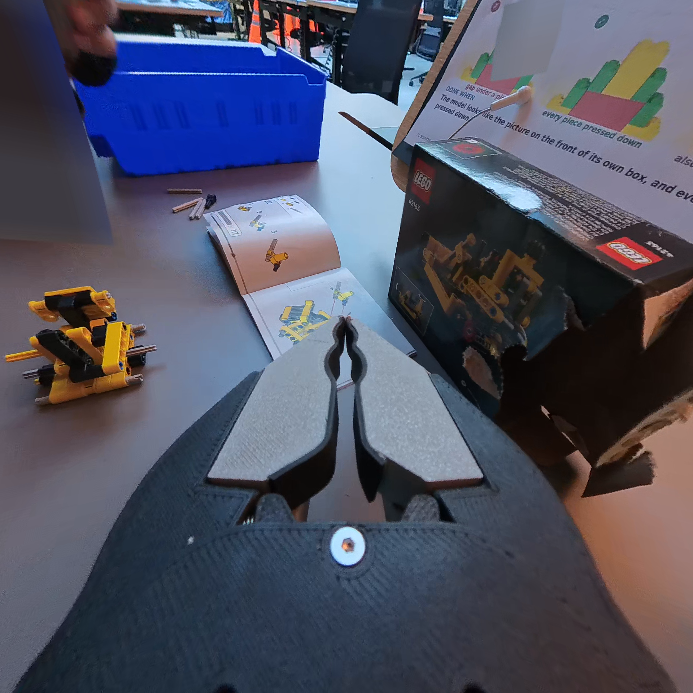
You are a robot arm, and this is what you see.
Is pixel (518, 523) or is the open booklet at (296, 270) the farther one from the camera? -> open booklet at (296, 270)
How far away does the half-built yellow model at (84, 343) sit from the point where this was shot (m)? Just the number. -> 0.17
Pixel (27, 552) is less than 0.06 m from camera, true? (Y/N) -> N
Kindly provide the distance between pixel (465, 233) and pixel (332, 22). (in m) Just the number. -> 4.09
